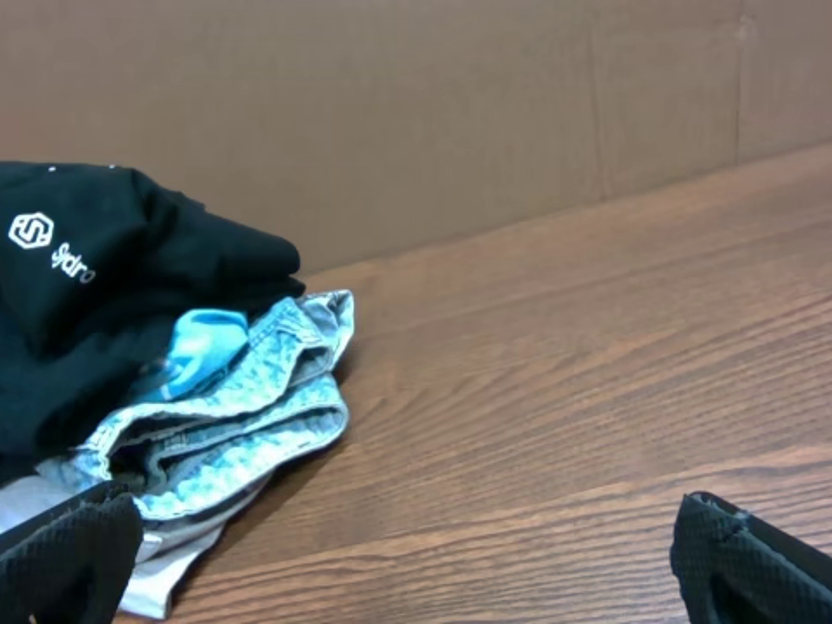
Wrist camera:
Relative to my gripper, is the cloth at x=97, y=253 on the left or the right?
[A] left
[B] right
[A]
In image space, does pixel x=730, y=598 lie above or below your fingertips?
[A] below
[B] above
[A]
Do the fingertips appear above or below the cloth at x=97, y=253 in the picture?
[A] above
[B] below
[B]
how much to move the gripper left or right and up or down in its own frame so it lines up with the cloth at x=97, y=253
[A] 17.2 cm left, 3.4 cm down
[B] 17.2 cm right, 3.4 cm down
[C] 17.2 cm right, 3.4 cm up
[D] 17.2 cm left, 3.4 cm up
[A]
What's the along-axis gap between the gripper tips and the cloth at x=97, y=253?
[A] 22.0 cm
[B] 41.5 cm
[A]
